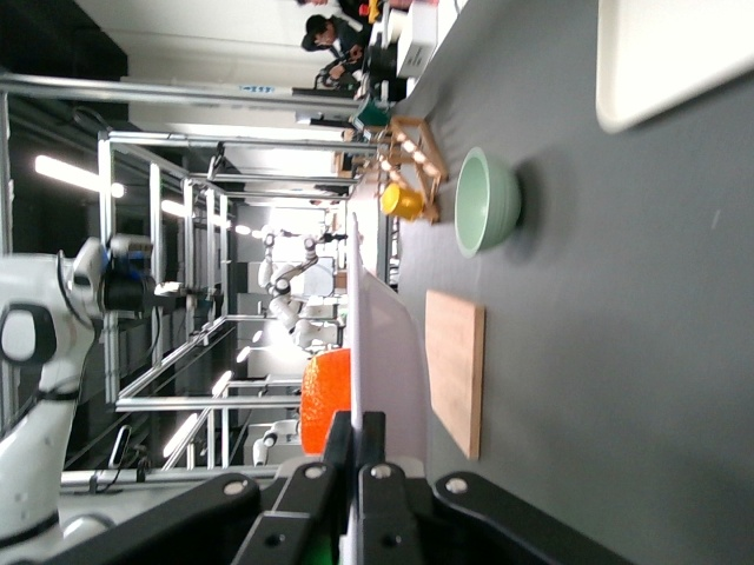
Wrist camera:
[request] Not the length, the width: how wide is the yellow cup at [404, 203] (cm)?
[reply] Roughly 6.2cm.
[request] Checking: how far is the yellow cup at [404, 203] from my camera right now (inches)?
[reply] 38.2in or so.
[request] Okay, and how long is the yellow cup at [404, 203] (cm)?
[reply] About 9.2cm, I think.
